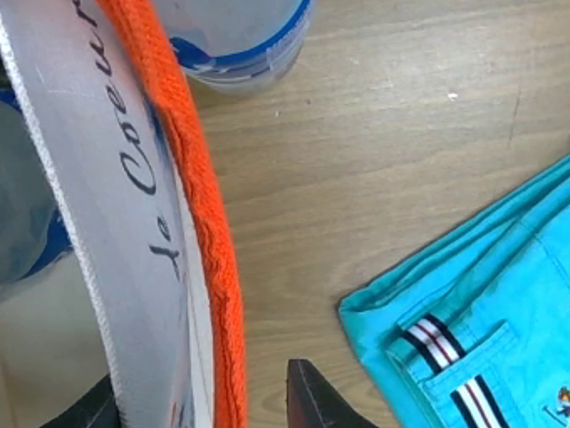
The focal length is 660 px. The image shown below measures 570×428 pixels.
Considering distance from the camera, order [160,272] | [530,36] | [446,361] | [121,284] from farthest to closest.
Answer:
1. [530,36]
2. [446,361]
3. [160,272]
4. [121,284]

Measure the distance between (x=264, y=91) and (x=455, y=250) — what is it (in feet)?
0.430

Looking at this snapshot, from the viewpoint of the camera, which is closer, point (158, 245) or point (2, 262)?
point (158, 245)

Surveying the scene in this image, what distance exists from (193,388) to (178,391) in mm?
17

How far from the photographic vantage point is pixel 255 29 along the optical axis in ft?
0.617

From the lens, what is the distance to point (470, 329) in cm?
33.0

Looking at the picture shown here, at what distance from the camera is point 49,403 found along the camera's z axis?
0.371m

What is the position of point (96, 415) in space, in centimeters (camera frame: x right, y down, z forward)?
(-3.1, 3.3, 10.4)

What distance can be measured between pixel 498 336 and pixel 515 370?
2.4 centimetres

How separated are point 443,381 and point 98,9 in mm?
252

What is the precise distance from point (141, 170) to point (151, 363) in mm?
44

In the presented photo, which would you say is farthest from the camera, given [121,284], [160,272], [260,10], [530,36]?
[530,36]

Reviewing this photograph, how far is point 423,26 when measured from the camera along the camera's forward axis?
1.154 feet

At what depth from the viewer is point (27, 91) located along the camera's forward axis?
100mm

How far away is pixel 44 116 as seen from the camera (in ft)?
0.341

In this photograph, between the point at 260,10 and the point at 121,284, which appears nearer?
the point at 121,284

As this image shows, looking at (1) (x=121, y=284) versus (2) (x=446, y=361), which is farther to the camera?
(2) (x=446, y=361)

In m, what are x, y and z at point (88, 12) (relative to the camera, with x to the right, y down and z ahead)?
(-0.041, -0.041, 0.137)

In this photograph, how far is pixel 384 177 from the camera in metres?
0.360

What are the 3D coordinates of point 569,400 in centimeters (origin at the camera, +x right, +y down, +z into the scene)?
(15.2, 10.0, 35.1)

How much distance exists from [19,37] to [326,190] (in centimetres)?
26.7

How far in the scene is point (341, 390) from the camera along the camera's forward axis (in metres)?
0.375

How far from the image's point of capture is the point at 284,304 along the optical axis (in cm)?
36.9
